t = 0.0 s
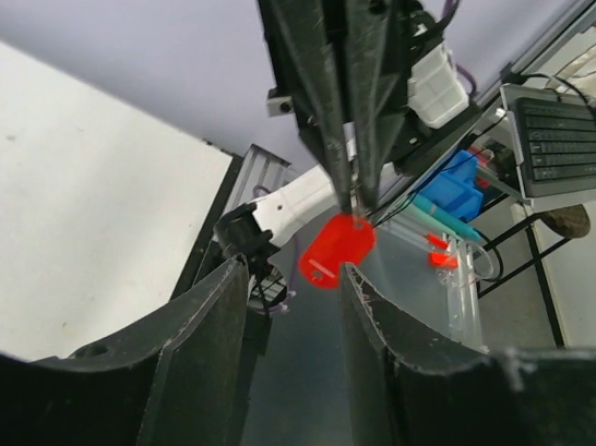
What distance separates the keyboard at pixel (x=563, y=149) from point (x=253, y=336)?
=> 563 millimetres
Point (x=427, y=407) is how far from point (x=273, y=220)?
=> 529 millimetres
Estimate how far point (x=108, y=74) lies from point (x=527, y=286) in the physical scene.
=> 2492 millimetres
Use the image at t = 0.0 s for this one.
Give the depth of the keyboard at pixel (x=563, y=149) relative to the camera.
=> 661 millimetres
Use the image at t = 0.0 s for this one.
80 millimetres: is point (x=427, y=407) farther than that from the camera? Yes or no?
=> no
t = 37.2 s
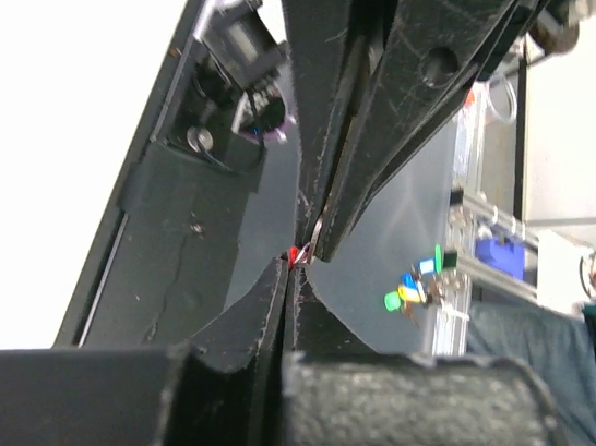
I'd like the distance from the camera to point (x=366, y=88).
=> 112 millimetres
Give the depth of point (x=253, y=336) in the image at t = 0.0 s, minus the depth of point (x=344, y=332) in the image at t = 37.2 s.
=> 569 millimetres
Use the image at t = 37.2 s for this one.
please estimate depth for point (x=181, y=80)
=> 510 millimetres
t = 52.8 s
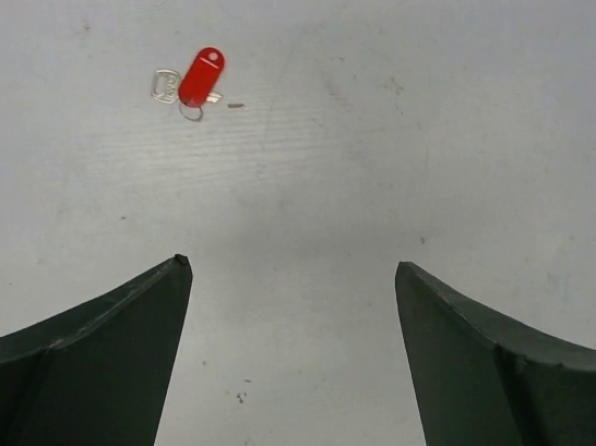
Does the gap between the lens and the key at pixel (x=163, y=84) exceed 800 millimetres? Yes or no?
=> no
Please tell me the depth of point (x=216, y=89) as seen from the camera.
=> 331 millimetres
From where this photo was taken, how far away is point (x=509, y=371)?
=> 65 millimetres
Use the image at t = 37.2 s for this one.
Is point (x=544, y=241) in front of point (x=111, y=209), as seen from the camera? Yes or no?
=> no
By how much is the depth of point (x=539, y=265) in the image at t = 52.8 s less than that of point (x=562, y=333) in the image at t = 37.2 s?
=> 573 millimetres
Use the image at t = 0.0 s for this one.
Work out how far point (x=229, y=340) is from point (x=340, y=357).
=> 623 millimetres
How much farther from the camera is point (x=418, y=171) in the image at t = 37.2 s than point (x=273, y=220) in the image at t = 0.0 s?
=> 165 millimetres
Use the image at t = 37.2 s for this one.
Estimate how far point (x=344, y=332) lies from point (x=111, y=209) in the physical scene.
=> 423 millimetres
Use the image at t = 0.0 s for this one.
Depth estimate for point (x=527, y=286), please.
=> 2497 millimetres
